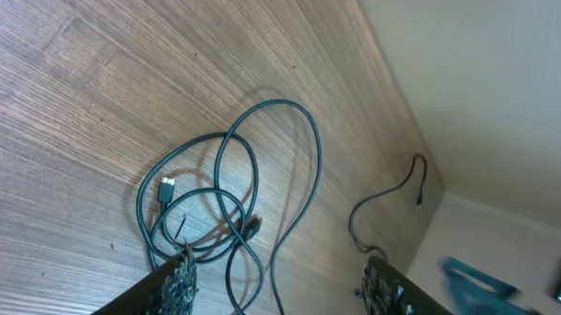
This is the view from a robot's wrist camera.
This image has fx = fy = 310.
the point at x=105, y=50 vs the point at x=301, y=13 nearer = point at x=105, y=50
the point at x=478, y=115 or the point at x=299, y=143 in front = point at x=299, y=143
range to the point at x=321, y=200 (m) = 0.522
camera-to-point at x=457, y=79 distance (m) = 0.500
depth to the point at x=260, y=115 (m) = 0.396
